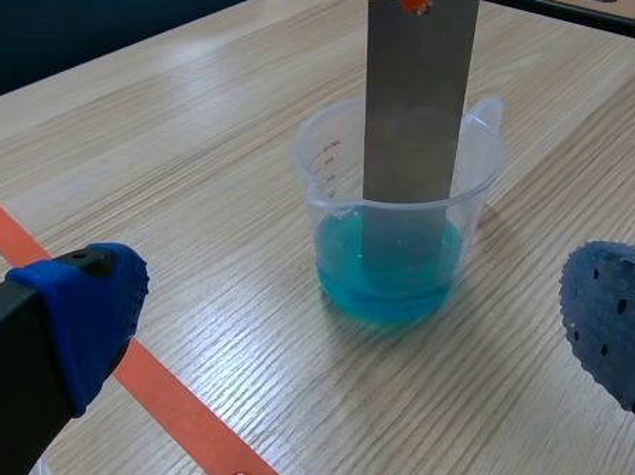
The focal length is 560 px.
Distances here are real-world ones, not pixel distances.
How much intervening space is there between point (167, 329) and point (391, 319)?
11.4 cm

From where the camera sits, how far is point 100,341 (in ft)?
0.317

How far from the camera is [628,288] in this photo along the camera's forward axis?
9.1cm

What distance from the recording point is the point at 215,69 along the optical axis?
19.93 inches

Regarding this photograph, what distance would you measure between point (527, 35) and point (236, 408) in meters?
0.462

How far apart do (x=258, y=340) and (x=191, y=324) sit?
37 mm

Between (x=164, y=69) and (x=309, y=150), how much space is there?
30.3cm

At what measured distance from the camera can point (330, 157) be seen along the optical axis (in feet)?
0.936

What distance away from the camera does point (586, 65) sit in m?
0.486

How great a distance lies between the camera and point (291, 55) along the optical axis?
0.521 metres

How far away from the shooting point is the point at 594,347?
0.329 ft

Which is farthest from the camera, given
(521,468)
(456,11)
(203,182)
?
(203,182)

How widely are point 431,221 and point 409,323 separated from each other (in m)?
0.071

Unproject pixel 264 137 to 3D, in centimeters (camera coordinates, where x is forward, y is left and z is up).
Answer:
(41.6, 4.0, 7.5)

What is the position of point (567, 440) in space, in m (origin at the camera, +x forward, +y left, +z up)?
(0.233, -0.106, -0.086)

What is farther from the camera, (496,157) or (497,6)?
(497,6)

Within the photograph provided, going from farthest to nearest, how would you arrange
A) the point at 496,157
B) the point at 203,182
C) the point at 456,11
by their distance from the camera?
the point at 203,182 > the point at 496,157 > the point at 456,11

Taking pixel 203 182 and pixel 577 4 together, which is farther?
pixel 577 4

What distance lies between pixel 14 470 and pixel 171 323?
20.9 cm

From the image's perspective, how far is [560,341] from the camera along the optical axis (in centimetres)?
27.0

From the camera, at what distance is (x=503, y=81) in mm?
470

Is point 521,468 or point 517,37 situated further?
point 517,37

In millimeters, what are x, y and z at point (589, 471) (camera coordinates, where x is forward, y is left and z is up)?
(223, -110, -95)
